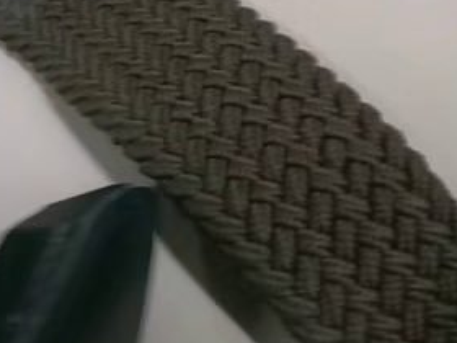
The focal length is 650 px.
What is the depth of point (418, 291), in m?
0.080
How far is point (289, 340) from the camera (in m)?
0.094
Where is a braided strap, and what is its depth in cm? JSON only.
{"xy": [438, 338], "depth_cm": 7.9}
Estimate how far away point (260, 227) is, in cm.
8.3
